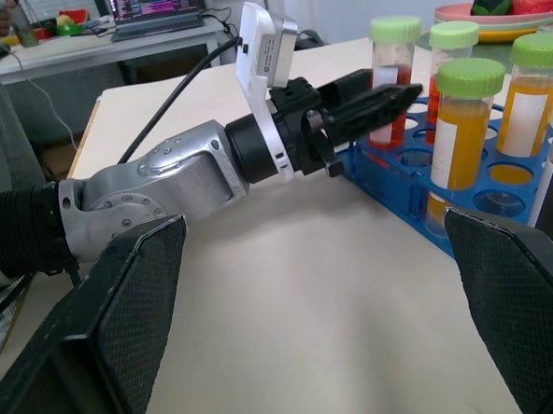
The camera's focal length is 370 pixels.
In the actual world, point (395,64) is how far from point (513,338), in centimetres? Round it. 25
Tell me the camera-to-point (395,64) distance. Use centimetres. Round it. 28
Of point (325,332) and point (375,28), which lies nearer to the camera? point (325,332)
